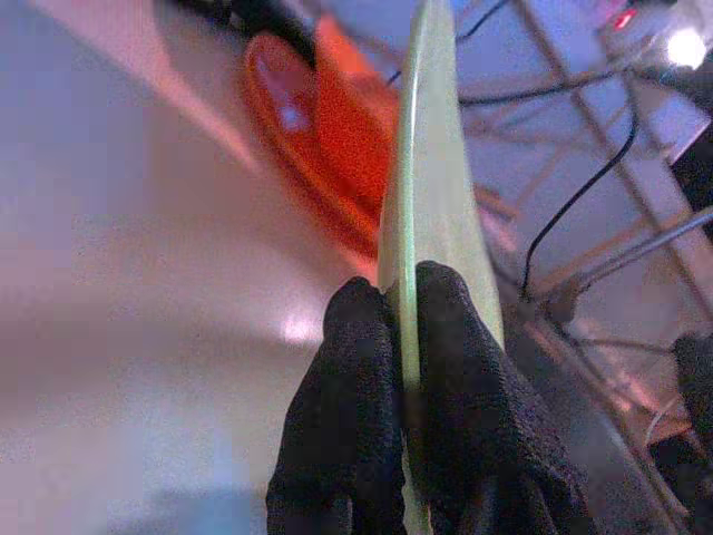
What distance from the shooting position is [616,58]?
1.528 feet

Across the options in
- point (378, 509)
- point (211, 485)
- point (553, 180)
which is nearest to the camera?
point (378, 509)

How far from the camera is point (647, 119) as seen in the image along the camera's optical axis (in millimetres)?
483

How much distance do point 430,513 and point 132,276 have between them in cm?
12.6

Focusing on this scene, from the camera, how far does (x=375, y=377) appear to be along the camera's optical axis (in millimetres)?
64

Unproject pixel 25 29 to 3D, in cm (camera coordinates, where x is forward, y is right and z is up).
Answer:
(18.2, -13.6, 9.8)

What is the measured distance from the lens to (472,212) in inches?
7.94

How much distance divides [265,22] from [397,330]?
0.381 meters

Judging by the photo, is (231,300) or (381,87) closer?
(231,300)

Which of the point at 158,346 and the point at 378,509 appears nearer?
the point at 378,509

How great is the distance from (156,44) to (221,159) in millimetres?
82

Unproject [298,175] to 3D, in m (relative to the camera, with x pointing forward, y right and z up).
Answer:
(0.285, -0.040, 0.060)

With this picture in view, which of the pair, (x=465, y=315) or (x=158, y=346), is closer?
(x=465, y=315)

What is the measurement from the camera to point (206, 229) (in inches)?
7.81

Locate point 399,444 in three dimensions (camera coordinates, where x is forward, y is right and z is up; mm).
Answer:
(61, 5, -23)

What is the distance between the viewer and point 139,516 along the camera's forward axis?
11.3cm

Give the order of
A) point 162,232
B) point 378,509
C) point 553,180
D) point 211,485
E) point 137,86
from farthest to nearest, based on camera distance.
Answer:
point 553,180 → point 137,86 → point 162,232 → point 211,485 → point 378,509

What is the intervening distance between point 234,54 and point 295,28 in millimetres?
103

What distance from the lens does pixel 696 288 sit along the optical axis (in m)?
0.615

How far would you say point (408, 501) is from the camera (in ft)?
0.219

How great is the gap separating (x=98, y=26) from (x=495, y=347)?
251 mm

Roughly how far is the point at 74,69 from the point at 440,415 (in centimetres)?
21.2

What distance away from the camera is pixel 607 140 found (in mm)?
506
